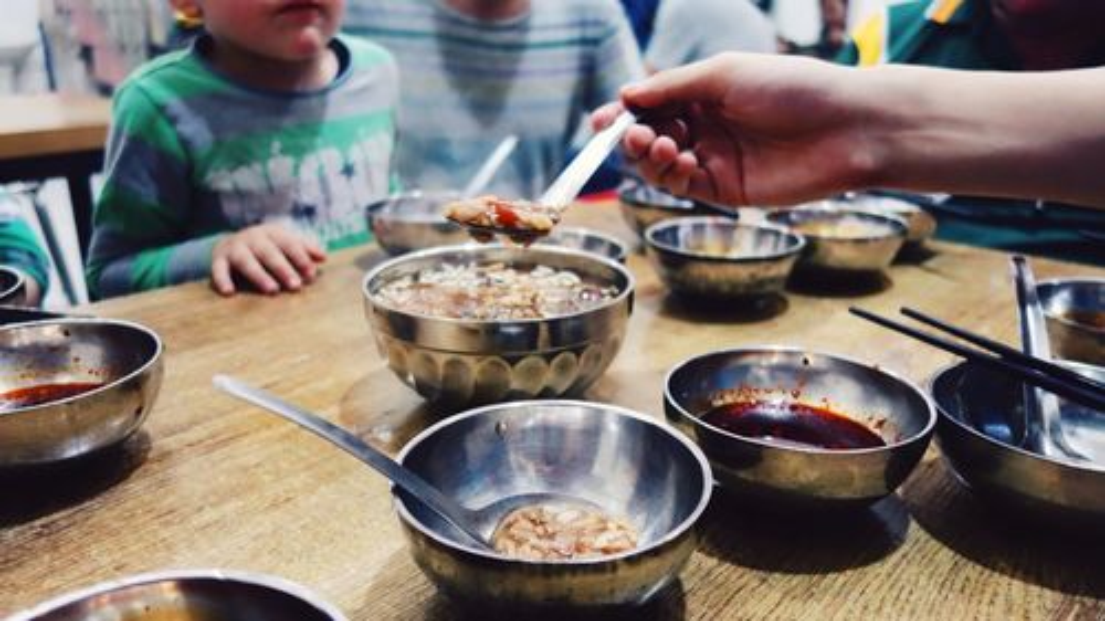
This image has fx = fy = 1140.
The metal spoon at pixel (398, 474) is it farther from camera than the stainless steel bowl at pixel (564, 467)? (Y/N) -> N
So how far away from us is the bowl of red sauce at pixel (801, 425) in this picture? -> 53.1 centimetres
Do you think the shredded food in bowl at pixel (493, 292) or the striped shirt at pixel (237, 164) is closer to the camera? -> The shredded food in bowl
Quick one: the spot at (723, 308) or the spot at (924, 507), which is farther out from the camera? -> The spot at (723, 308)
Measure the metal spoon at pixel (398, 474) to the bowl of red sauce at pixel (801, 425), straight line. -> 20.2 centimetres
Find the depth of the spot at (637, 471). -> 48.1 centimetres
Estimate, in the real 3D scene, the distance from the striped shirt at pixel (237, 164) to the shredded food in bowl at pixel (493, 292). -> 39.9 centimetres
